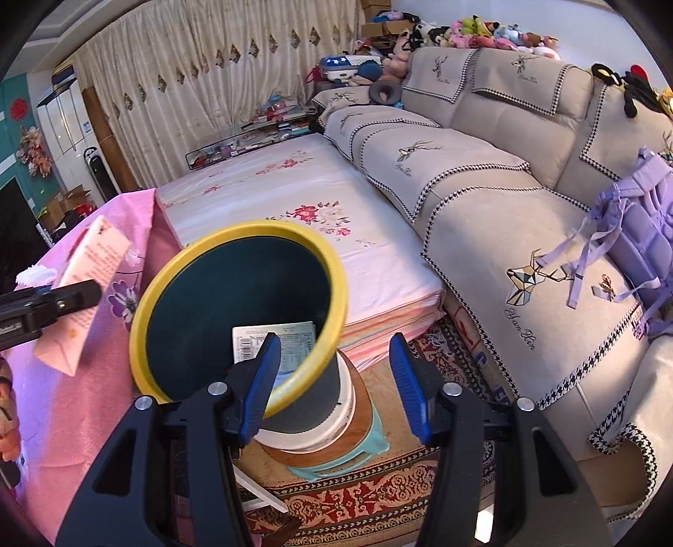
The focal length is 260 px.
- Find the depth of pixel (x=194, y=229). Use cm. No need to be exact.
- Around 124 cm.
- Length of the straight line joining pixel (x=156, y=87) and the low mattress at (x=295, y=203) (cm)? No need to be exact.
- Around 218 cm.
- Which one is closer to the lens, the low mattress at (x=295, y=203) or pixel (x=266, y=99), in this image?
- The low mattress at (x=295, y=203).
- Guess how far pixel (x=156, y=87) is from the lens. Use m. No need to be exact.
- Around 1.57 m.
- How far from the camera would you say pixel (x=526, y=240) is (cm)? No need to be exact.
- Around 48 cm.
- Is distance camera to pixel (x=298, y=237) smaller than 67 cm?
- Yes.
